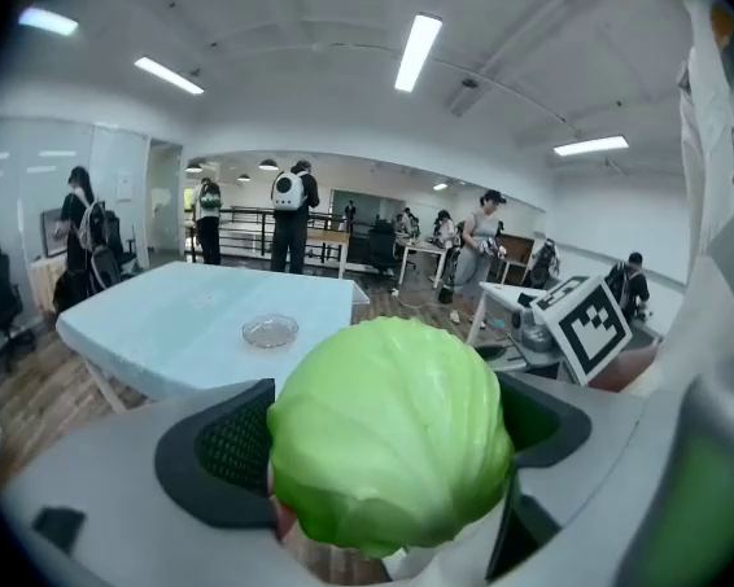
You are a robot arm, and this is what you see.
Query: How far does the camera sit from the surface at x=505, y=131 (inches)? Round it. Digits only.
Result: 96
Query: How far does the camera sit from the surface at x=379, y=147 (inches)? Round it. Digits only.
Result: 108
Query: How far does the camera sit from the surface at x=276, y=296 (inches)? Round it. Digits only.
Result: 30
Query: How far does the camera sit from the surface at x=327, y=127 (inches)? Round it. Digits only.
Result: 102
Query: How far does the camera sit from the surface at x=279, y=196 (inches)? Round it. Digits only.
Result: 70
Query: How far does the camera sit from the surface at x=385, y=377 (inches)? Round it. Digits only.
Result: 3
